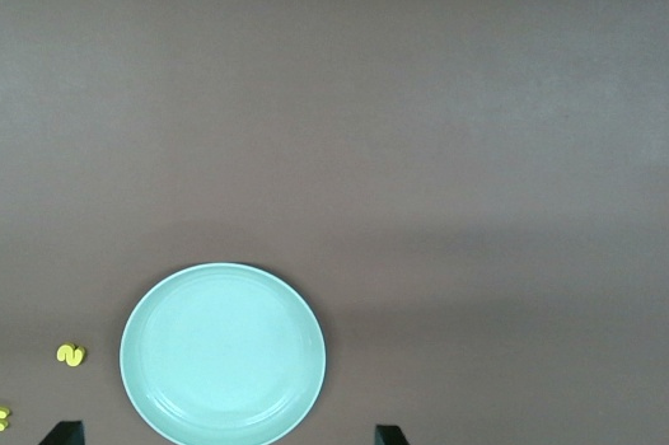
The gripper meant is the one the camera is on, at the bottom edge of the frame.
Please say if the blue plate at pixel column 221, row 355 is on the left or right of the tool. Left.
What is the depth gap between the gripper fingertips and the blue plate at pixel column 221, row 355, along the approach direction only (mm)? 327 millimetres.
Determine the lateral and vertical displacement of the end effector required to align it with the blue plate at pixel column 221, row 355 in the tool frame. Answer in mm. Left: 31 millimetres, down: 78 millimetres.
